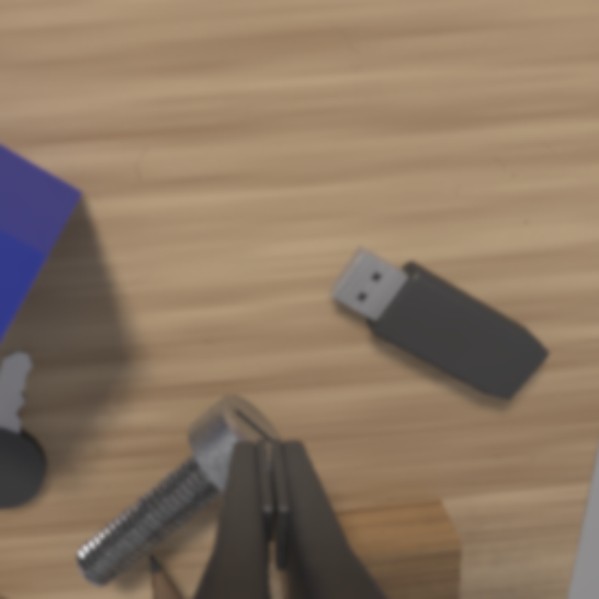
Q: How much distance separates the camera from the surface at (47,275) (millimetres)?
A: 147 millimetres
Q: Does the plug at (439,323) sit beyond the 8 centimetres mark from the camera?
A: Yes
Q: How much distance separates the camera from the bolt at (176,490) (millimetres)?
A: 156 millimetres
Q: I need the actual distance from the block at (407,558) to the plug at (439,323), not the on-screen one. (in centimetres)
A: 6.1 centimetres
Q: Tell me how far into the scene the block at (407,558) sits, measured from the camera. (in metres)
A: 0.171 metres
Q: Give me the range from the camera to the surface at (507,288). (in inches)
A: 6.4 inches
